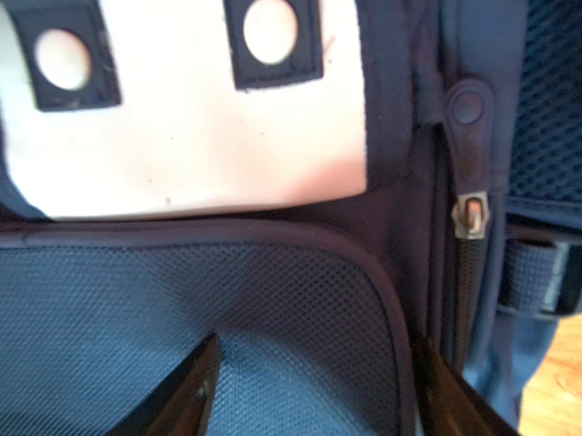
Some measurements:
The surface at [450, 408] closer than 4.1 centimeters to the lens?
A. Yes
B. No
B
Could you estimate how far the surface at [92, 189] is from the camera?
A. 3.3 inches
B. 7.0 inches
A
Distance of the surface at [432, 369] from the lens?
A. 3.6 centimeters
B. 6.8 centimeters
B
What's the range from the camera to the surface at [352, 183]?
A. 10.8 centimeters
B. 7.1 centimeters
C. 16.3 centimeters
B
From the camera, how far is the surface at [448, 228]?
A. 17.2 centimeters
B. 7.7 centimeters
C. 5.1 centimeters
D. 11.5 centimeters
B
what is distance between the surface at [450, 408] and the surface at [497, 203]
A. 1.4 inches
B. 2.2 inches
B
